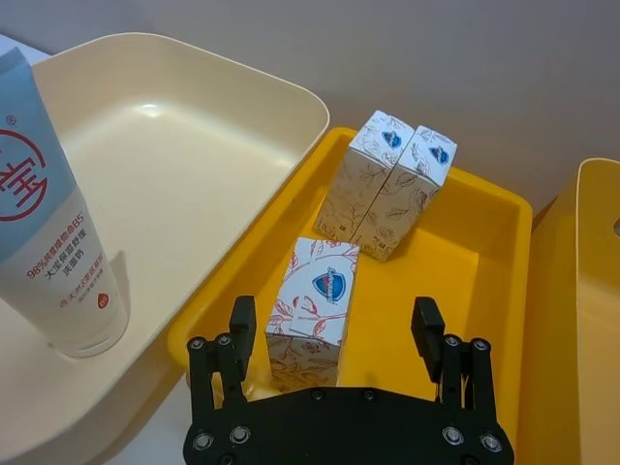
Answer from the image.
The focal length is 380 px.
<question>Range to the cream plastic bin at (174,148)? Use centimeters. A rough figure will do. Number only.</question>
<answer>39</answer>
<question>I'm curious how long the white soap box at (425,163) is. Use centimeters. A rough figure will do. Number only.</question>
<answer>11</answer>
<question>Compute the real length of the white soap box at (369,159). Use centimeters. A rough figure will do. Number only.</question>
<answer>11</answer>
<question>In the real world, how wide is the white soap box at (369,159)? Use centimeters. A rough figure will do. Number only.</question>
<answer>3</answer>
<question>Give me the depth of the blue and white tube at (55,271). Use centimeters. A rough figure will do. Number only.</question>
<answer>19</answer>
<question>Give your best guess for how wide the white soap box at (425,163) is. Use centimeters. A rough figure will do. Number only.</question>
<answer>3</answer>
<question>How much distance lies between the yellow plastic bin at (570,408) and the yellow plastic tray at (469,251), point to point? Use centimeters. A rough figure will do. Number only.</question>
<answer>21</answer>
